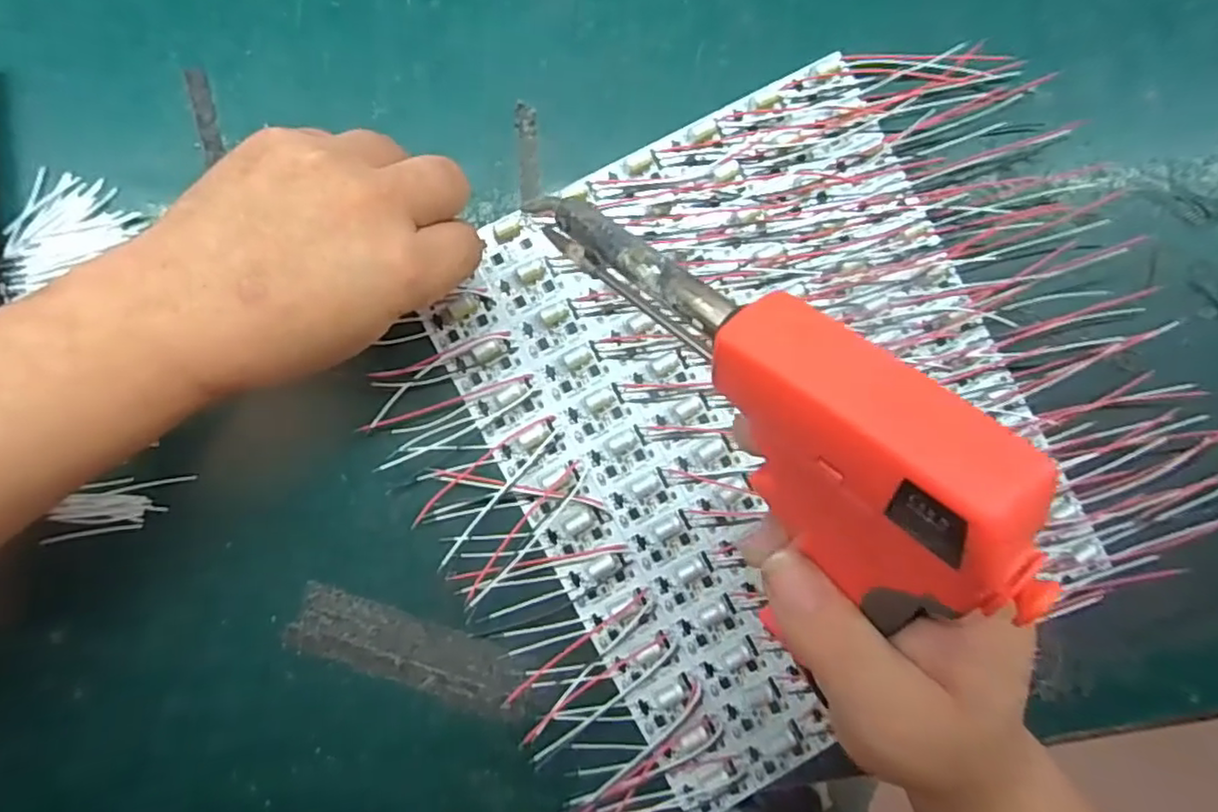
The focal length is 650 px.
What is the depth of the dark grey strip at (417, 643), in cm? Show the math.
Edges: (286, 625), (522, 709)
True size ≈ 11.2 cm
Size in pixels = √((522 − 286)² + (709 − 625)²) = 251 px
Depth = focal length × true size ÷ size in pixels = 650 × 11.2 ÷ 251 = 29.0 cm
